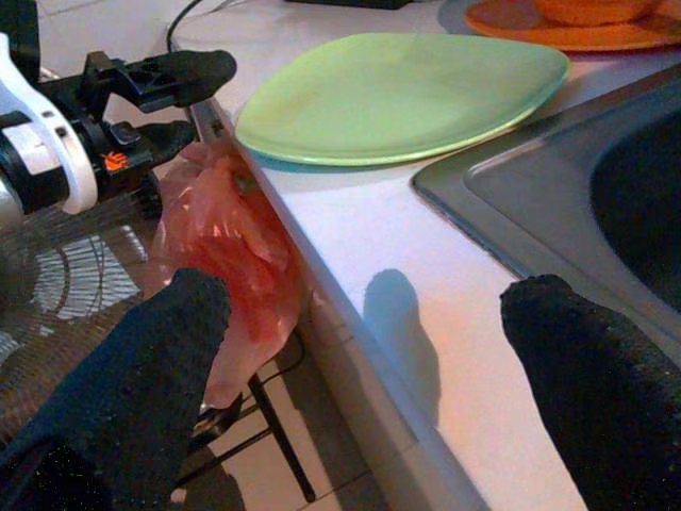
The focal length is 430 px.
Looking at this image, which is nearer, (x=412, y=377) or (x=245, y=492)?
(x=412, y=377)

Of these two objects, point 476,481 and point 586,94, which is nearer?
point 476,481

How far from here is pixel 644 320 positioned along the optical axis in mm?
150

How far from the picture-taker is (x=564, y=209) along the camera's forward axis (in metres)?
0.20

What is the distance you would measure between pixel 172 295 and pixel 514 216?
16.9cm

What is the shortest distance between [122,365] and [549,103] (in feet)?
0.96

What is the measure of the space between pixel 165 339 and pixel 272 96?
31.4 centimetres

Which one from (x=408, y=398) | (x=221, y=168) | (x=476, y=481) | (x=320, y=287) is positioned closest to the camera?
(x=476, y=481)

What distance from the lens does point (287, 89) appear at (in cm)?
36.0

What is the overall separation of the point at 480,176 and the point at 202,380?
19.0 centimetres

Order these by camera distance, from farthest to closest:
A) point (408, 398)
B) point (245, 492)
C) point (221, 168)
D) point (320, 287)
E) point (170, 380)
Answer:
1. point (245, 492)
2. point (221, 168)
3. point (320, 287)
4. point (408, 398)
5. point (170, 380)

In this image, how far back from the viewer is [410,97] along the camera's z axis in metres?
0.32

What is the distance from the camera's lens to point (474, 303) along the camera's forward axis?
0.17 meters

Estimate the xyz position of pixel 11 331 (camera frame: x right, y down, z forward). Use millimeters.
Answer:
(-418, 105, 544)

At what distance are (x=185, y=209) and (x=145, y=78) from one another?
22.4cm

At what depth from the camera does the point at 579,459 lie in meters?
0.07

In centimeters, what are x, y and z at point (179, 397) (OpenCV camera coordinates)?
(-2.8, 2.6, 7.5)

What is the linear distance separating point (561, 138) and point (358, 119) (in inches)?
5.33

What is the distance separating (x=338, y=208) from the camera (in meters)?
0.24

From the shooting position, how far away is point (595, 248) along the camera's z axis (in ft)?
0.59

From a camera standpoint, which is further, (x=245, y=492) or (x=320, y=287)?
(x=245, y=492)

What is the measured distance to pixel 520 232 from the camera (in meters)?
0.20

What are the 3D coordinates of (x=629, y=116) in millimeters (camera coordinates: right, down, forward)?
(174, -79, 248)
